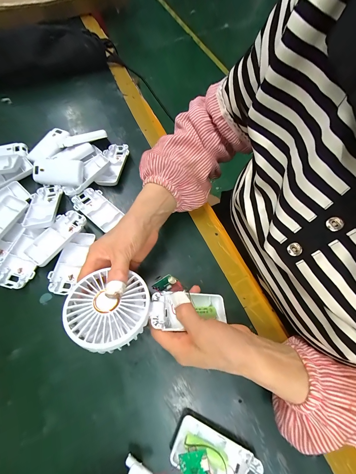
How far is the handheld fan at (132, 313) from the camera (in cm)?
23.1
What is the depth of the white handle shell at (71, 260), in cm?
30.5
